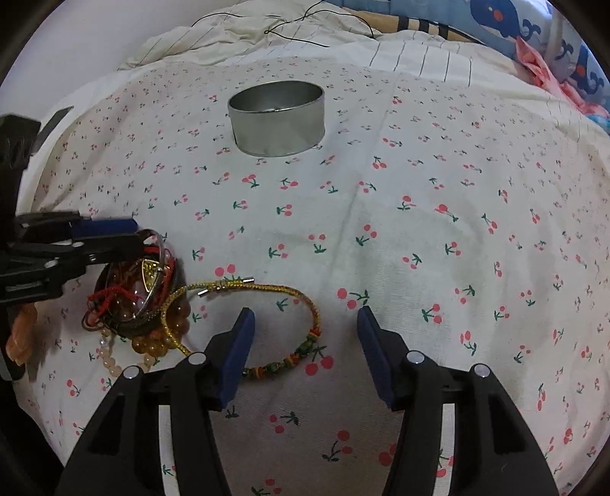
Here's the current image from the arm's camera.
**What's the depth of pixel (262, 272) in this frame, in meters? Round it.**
0.14

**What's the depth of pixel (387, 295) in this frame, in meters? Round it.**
0.12

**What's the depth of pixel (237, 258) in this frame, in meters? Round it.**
0.15

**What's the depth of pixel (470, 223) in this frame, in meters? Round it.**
0.13

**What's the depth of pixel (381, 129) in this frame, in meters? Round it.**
0.21

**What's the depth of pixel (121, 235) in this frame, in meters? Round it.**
0.12

